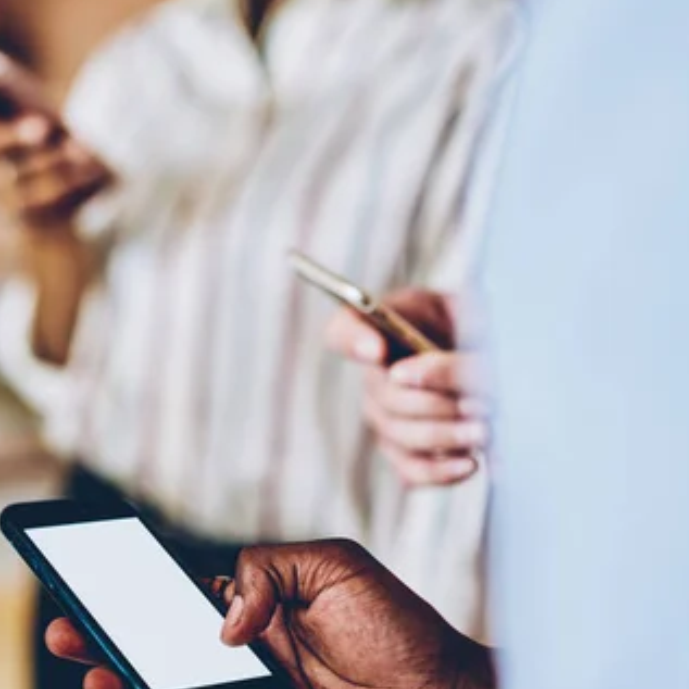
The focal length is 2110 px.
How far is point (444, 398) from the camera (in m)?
1.200
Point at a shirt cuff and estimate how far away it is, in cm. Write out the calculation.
Position in the image: (20, 351)
Edge pixels: (5, 287), (48, 414)
Apparent size = √((48 − 5)² + (414 − 287)²) = 134 px
Physical size ≈ 11.3 cm
Distance from the camera = focal length × physical size ÷ apparent size = 2110 × 11.3 ÷ 134 = 177.9 cm
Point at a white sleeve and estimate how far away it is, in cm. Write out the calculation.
Position in the image: (96, 224)
Edge pixels: (31, 403), (127, 33)
Apparent size = √((127 − 31)² + (403 − 33)²) = 382 px
Physical size ≈ 31.5 cm
Distance from the camera = focal length × physical size ÷ apparent size = 2110 × 31.5 ÷ 382 = 174.0 cm
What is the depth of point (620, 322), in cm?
92.6
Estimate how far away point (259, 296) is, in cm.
155.9
